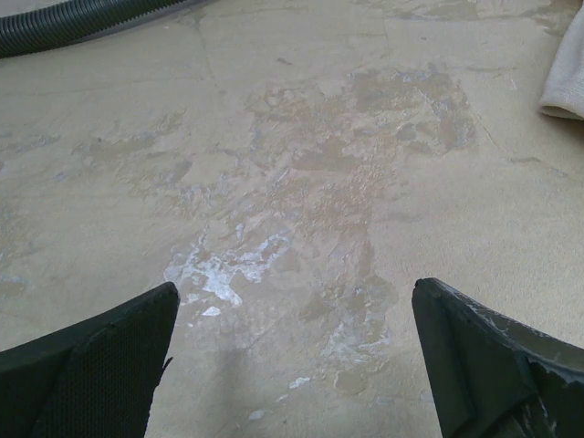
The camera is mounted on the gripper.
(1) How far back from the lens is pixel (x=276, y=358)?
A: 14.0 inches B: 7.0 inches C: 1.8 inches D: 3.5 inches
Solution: B
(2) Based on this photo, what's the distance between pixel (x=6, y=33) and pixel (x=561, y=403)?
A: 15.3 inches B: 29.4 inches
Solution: A
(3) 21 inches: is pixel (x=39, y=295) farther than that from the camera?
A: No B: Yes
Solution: A
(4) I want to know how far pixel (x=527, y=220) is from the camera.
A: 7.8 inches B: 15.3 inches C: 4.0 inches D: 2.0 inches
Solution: A
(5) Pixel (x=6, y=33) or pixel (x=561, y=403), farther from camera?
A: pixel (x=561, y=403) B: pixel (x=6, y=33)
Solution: B
